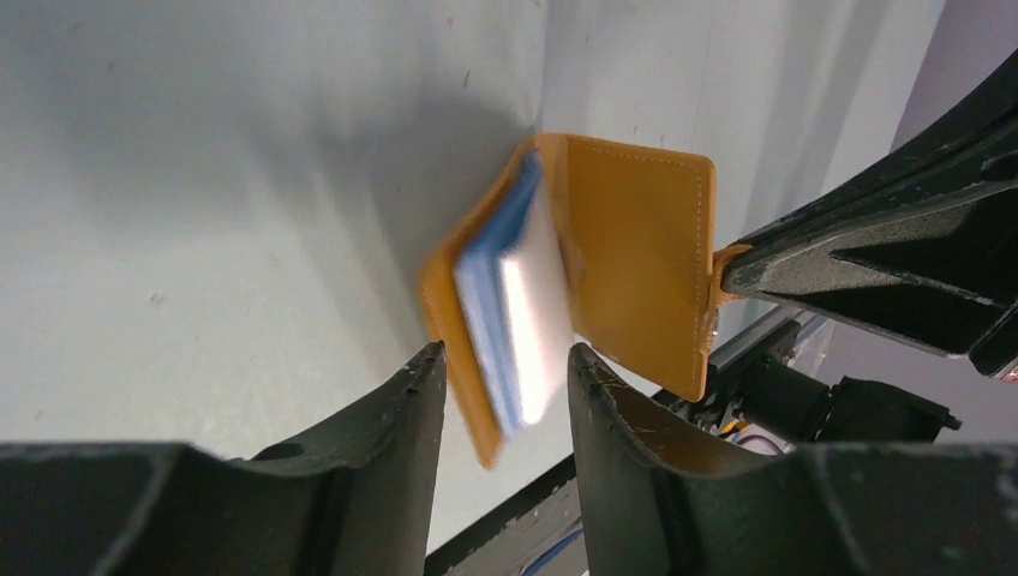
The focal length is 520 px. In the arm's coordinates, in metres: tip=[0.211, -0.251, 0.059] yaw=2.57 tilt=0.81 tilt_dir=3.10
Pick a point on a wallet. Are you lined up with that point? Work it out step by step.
Wallet: pixel (630, 192)
Spot straight below the gripper: (453, 320)
Error right in the picture ≈ 0.065 m
Error up in the picture ≈ 0.032 m
Picture right, in the arm's axes = (cos(yaw), sin(yaw)) = (cos(2.57), sin(2.57)) = (-0.841, 0.541)
Picture up, in the arm's axes = (-sin(yaw), cos(yaw)) = (-0.541, -0.841)
Move = error right · picture right + error up · picture up = 0.065 · (-0.841, 0.541) + 0.032 · (-0.541, -0.841) = (-0.072, 0.008) m
New position = tip + move = (0.211, -0.251) + (-0.072, 0.008) = (0.139, -0.243) m
Distance to move = √((-0.072)² + 0.008²) = 0.072 m
Lined up (within 0.02 m)? 0.072 ≥ 0.02, so no
